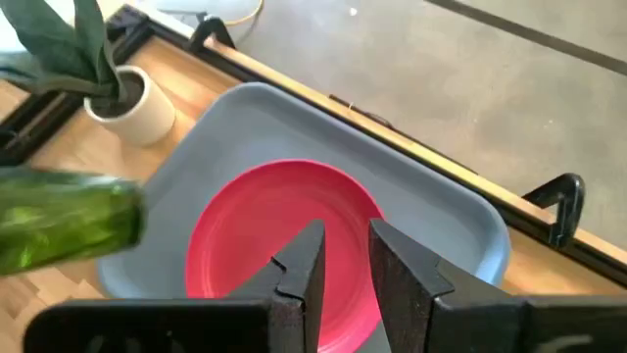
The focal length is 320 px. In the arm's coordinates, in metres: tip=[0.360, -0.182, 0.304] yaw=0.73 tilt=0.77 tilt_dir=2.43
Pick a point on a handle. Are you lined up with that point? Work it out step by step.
Handle: at (562, 190)
Where the gripper would land if lowered vertically: (357, 290)
Error right in the image ≈ 0.256 m
Error up in the image ≈ 0.114 m
Image right, in the arm's axes = (cos(yaw), sin(yaw)) = (cos(0.73), sin(0.73)) = (0.745, 0.667)
Image up, in the arm's axes = (-sin(yaw), cos(yaw)) = (-0.667, 0.745)
Move = error right × image right + error up × image up = 0.256 × (0.745, 0.667) + 0.114 × (-0.667, 0.745) = (0.115, 0.256) m
Goal = tip + move = (0.360, -0.182) + (0.115, 0.256) = (0.475, 0.074) m
Length of the move = √(0.115² + 0.256²) = 0.281 m
Lined up (within 0.02 m)? 0.281 ≥ 0.02, so no
